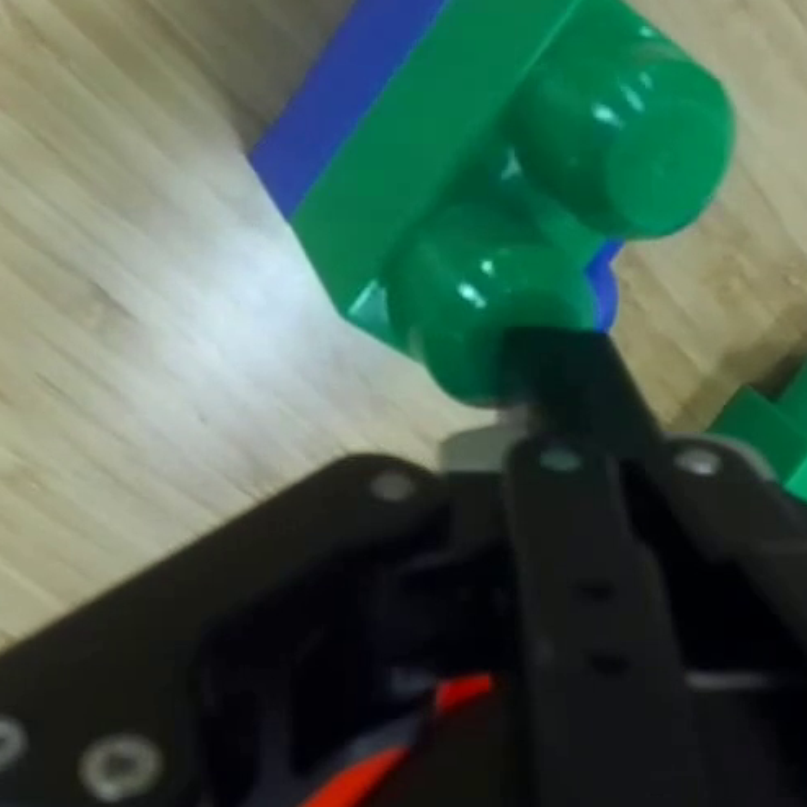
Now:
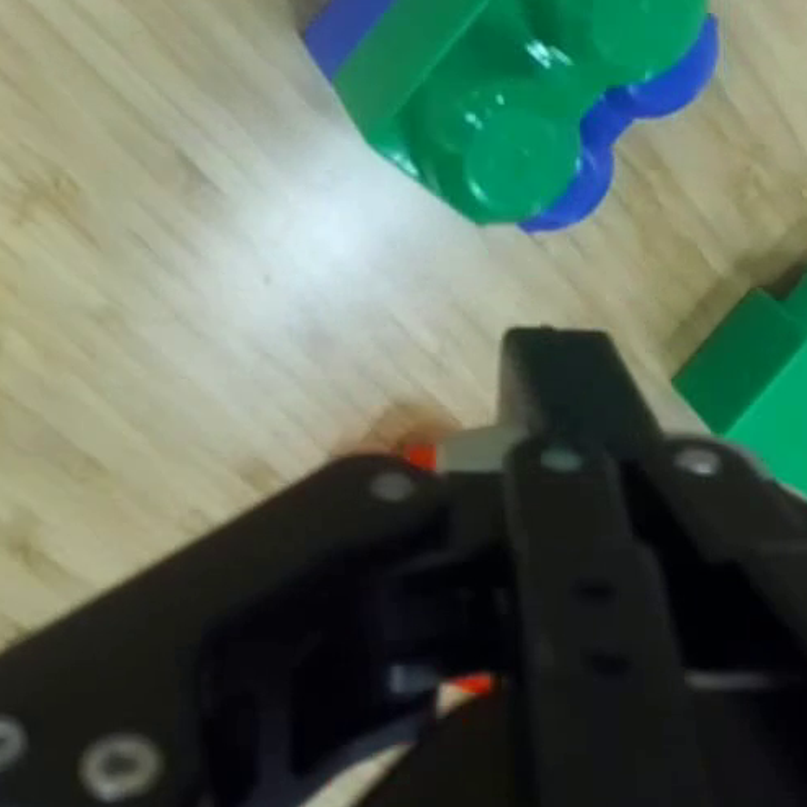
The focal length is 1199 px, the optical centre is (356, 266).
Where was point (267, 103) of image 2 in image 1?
[186, 218]
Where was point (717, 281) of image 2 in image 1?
[703, 382]
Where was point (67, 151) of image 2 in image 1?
out of view
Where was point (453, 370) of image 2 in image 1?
hidden
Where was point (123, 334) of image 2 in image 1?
[39, 492]
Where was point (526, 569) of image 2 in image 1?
on the gripper
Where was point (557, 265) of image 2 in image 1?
hidden
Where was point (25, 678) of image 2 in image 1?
on the gripper
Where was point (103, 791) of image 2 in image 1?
on the gripper
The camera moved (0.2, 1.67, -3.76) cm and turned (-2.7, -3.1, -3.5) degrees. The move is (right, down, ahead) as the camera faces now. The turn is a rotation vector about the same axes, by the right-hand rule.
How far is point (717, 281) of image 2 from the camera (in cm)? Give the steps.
Match in image 1: (703, 382)
Lens distortion: small
With the camera's turn undone = (703, 382) rotated by (2.7, 3.1, 3.5) degrees = (767, 350)
Parallax in y = 350 - 281 = 69 px
Pixels from centre = 350 - 266 = 84 px
Depth = (focal length × move down - pixels from centre × move ahead) / parallax = (1199 × 1.67 - 84 × (-3.76)) / 69 = (2002.33 - (-315.84)) / 69 = 2318.17 / 69 = 33.6 cm
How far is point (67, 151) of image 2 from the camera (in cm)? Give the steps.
Match in image 1: out of view, so can't triangulate
Depth ≈ 29.2 cm
